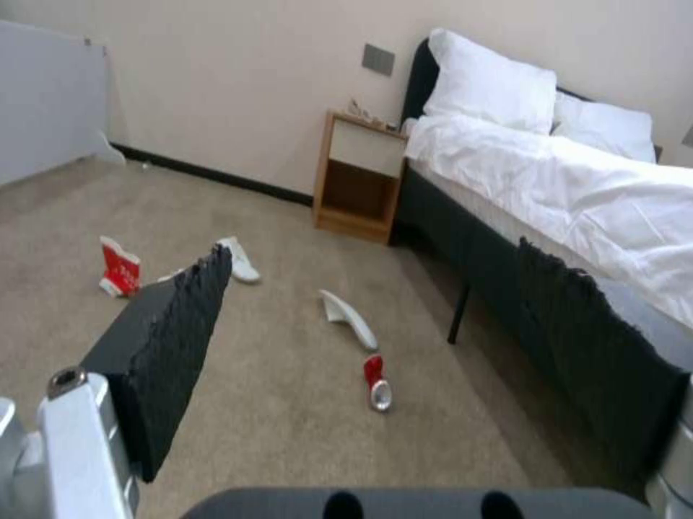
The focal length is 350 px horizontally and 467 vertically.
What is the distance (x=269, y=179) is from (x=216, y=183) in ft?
0.933

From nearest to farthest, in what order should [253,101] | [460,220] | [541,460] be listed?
[541,460], [460,220], [253,101]

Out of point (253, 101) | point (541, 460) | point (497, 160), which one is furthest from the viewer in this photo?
point (253, 101)

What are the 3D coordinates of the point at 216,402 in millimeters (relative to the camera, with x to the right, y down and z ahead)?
(-271, 222, 726)

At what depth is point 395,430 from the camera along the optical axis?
2.621 ft

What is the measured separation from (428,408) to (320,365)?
0.286m

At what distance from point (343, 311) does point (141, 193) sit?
1.043 m

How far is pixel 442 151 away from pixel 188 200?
112.9cm

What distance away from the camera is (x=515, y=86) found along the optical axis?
1.805m

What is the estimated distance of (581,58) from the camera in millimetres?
2065

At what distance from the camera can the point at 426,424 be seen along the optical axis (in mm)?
844

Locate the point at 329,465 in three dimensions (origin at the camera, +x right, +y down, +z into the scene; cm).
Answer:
(-3.5, 29.9, 67.8)

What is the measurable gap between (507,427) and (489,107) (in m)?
1.259

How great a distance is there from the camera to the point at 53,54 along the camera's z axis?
1.343 metres

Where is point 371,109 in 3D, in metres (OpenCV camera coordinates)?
(0.133, -0.636, 1.985)

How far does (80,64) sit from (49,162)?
372mm

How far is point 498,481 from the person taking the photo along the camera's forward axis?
0.759 metres

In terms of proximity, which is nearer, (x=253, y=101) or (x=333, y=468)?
(x=333, y=468)

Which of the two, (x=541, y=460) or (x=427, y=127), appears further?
(x=427, y=127)

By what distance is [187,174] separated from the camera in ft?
6.312

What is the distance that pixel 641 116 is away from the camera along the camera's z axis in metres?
2.149

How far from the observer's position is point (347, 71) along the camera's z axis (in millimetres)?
1910

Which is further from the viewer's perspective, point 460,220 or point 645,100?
point 645,100
